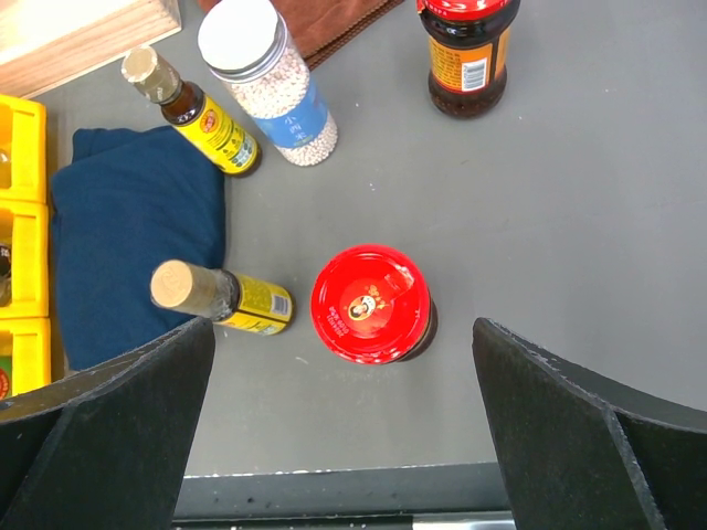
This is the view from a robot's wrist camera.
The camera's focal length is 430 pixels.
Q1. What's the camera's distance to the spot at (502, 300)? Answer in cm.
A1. I'd say 35 centimetres.

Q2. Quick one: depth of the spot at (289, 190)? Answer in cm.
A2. I'd estimate 41 centimetres.

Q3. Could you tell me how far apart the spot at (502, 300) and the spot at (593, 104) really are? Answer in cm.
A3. Looks like 19 centimetres.

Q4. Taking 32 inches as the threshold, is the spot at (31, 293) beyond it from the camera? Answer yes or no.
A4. no

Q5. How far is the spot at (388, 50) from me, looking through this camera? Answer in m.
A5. Depth: 0.42 metres.

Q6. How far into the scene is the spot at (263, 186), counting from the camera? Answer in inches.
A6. It's about 17 inches away.

